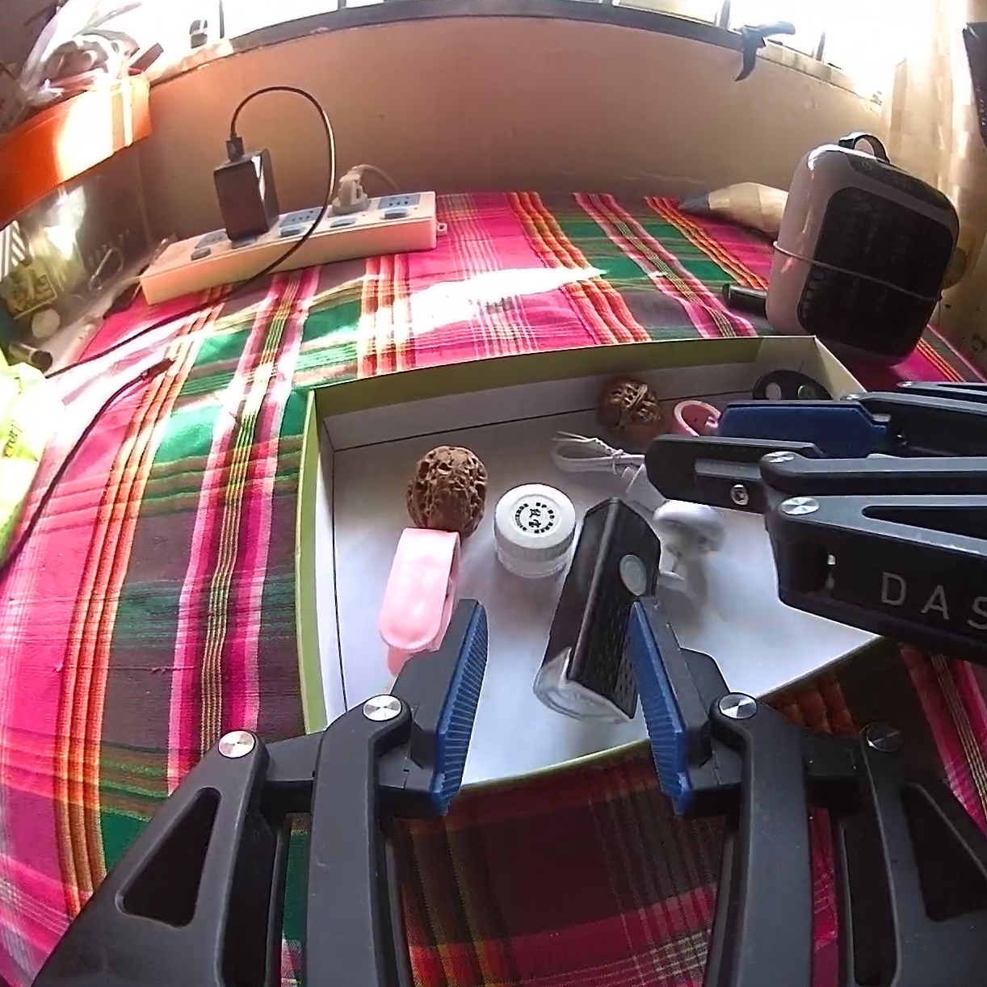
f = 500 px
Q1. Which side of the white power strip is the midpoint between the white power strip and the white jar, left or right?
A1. right

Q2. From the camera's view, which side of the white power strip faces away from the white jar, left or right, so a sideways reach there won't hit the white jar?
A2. left

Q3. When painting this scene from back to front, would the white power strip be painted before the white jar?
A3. yes

